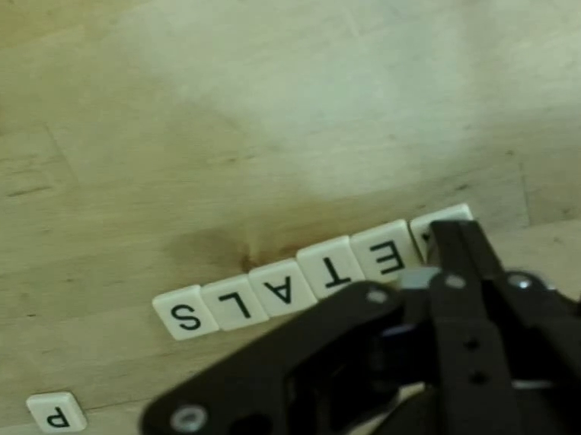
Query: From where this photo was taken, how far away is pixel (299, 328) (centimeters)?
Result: About 11.0 centimeters.
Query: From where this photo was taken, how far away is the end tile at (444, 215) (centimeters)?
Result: About 16.8 centimeters.
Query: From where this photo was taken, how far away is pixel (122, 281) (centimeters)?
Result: About 20.5 centimeters.
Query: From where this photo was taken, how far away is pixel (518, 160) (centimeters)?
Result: About 15.7 centimeters.
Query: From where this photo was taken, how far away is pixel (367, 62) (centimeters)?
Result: About 15.2 centimeters.
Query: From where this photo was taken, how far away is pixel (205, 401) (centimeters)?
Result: About 9.2 centimeters.
